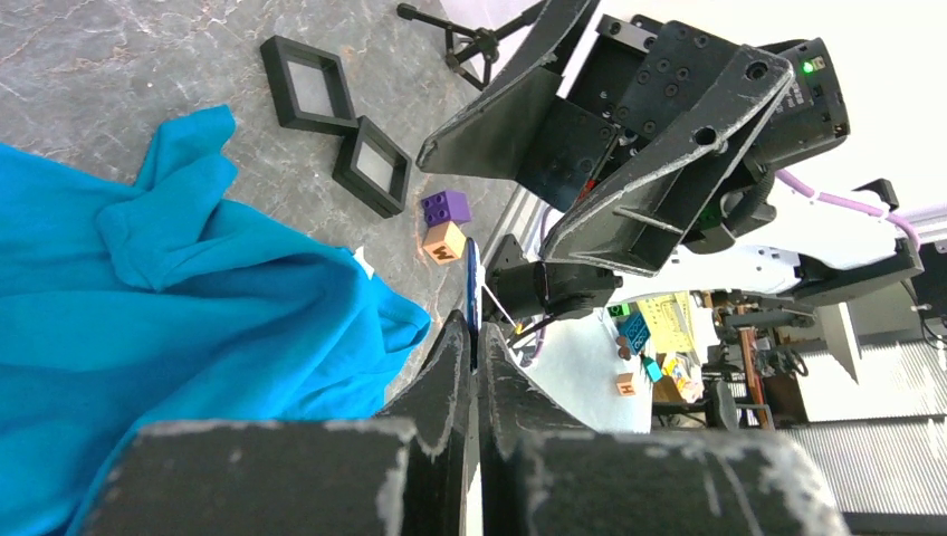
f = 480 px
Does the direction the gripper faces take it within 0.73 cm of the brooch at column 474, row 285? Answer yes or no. no
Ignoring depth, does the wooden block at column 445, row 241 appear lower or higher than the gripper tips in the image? In the image, the wooden block at column 445, row 241 appears higher than the gripper tips.
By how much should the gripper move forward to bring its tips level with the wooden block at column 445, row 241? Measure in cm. 25.2 cm more.
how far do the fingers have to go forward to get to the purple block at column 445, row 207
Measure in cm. Estimated 28.9 cm.
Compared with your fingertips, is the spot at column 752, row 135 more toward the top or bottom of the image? The spot at column 752, row 135 is closer to the top edge than the fingertips.
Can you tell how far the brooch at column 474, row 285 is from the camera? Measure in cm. Approximately 13.7 cm.
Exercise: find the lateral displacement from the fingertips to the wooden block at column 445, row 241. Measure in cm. Just about 3.3 cm to the left.
